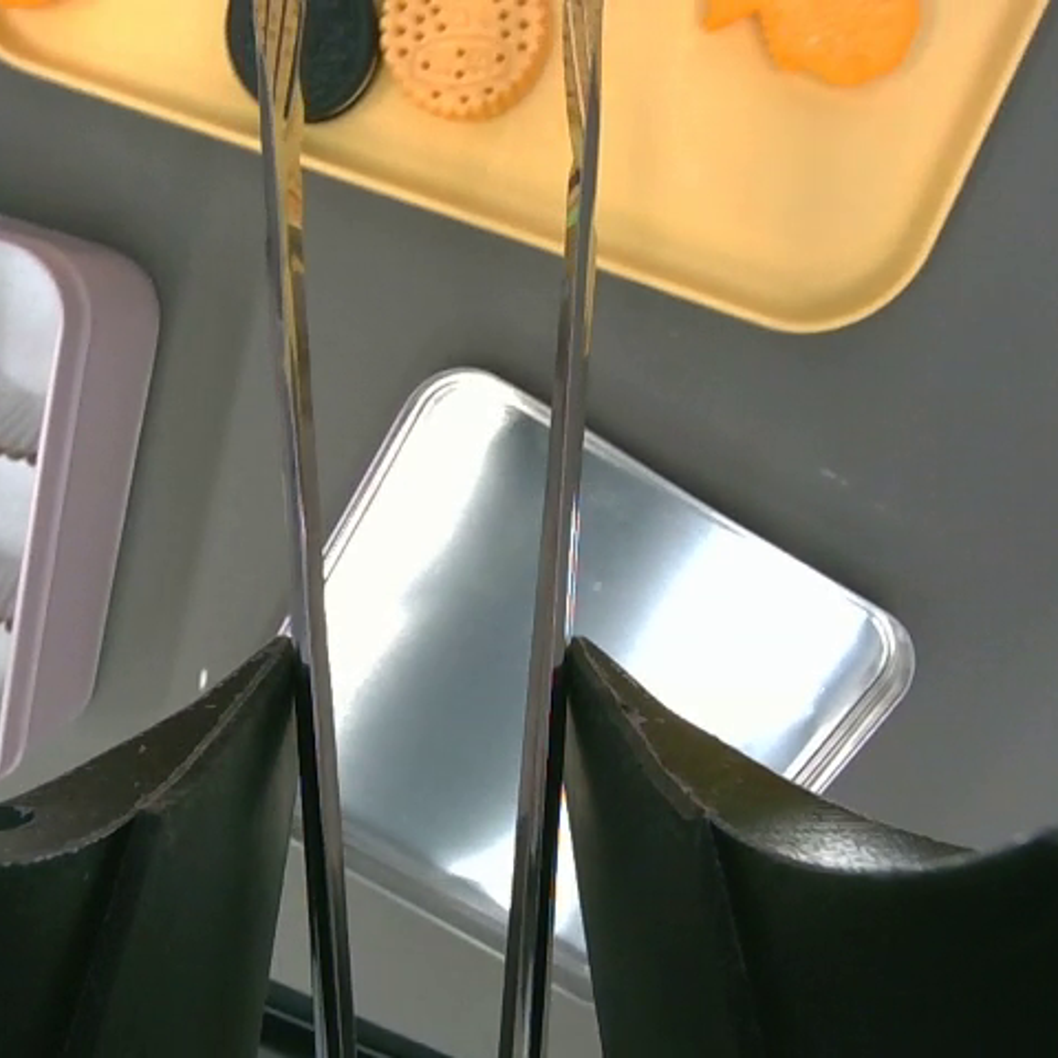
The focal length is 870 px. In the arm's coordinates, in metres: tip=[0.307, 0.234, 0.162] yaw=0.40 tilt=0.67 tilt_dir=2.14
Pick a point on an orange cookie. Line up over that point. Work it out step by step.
Orange cookie: pixel (463, 56)
Going straight down, the gripper lands at: (491, 509)
Offset right in the image ≈ -0.010 m
Offset up in the image ≈ 0.133 m
Image right, in the arm's axes = (cos(yaw), sin(yaw)) = (cos(0.40), sin(0.40)) = (0.921, 0.389)
Image up, in the arm's axes = (-sin(yaw), cos(yaw)) = (-0.389, 0.921)
Move = offset right × image right + offset up × image up = -0.010 × (0.921, 0.389) + 0.133 × (-0.389, 0.921) = (-0.061, 0.119) m
Goal = tip + move = (0.307, 0.234) + (-0.061, 0.119) = (0.246, 0.353) m
Distance to move = √((-0.061)² + 0.119²) = 0.134 m
Lined up already (within 0.02 m)? 0.134 ≥ 0.02, so no
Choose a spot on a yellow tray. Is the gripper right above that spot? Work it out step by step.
Yellow tray: pixel (783, 199)
Going straight down, the gripper lands at: (491, 509)
Offset right in the image ≈ 0.084 m
Offset up in the image ≈ 0.096 m
Image right, in the arm's axes = (cos(yaw), sin(yaw)) = (cos(0.40), sin(0.40)) = (0.921, 0.389)
Image up, in the arm's axes = (-sin(yaw), cos(yaw)) = (-0.389, 0.921)
Move = offset right × image right + offset up × image up = 0.084 × (0.921, 0.389) + 0.096 × (-0.389, 0.921) = (0.040, 0.121) m
Goal = tip + move = (0.307, 0.234) + (0.040, 0.121) = (0.347, 0.355) m
Distance to move = √(0.040² + 0.121²) = 0.127 m
Lined up (within 0.02 m)? 0.127 ≥ 0.02, so no
